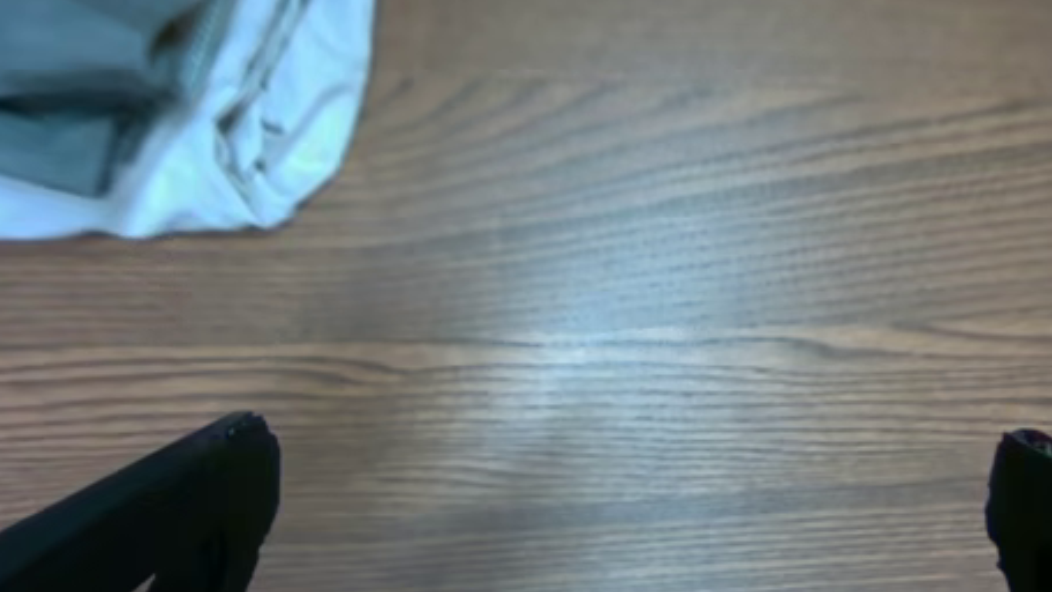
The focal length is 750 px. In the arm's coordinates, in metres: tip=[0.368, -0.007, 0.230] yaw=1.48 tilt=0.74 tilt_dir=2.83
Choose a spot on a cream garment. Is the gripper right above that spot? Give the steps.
Cream garment: pixel (243, 151)
Spot straight below the gripper: (526, 409)
Offset right in the picture ≈ -0.120 m
Offset up in the picture ≈ 0.101 m
Picture right, in the arm's axes = (cos(yaw), sin(yaw)) = (cos(1.48), sin(1.48)) = (0.091, 0.996)
Picture up, in the arm's axes = (-sin(yaw), cos(yaw)) = (-0.996, 0.091)
Move = offset right × picture right + offset up × picture up = -0.120 × (0.091, 0.996) + 0.101 × (-0.996, 0.091) = (-0.112, -0.110) m
Goal = tip + move = (0.368, -0.007) + (-0.112, -0.110) = (0.256, -0.117) m
Length of the move = √((-0.112)² + (-0.110)²) = 0.157 m
Lined up (within 0.02 m)? 0.157 ≥ 0.02, so no
